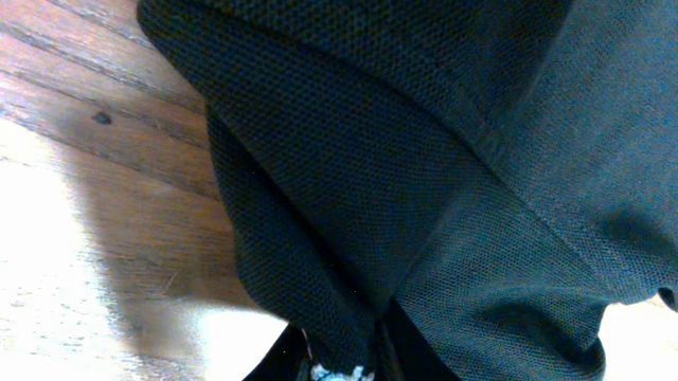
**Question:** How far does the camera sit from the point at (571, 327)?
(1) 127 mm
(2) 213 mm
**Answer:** (1)

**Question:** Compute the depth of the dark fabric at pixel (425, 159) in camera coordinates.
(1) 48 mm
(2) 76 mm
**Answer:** (2)

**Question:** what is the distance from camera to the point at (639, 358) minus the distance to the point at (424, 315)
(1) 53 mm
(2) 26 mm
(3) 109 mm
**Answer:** (1)

